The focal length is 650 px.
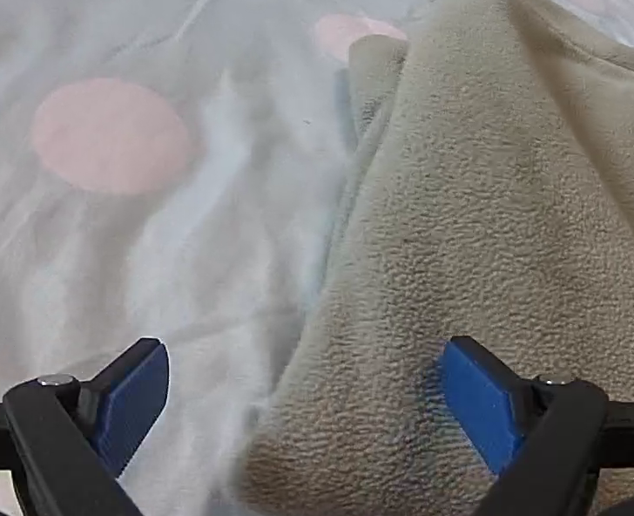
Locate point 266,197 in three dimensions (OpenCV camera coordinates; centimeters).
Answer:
(-2.1, -2.5, 26.8)

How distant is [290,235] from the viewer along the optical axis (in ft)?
0.85

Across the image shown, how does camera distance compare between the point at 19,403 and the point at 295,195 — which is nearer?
the point at 19,403

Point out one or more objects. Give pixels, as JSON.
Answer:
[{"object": "folded beige fleece garment", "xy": [610, 223]}]

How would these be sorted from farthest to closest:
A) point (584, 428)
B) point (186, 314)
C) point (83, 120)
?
1. point (83, 120)
2. point (186, 314)
3. point (584, 428)

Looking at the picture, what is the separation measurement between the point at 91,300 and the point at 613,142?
0.22 meters

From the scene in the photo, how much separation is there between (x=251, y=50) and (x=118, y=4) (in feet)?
0.27

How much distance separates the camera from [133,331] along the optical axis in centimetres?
21.1

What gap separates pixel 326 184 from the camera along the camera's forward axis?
0.933 ft

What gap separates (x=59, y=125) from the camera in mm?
259

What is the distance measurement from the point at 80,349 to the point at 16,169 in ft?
0.28

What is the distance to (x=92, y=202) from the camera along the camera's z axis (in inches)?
9.42

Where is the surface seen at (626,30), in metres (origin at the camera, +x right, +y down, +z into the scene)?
(0.308, -0.217, 0.562)

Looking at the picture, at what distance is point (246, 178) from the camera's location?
272 millimetres

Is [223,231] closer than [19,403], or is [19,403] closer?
[19,403]

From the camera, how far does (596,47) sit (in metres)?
0.32

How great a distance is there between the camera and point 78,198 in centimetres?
23.9

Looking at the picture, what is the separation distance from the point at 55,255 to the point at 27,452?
6.11 inches
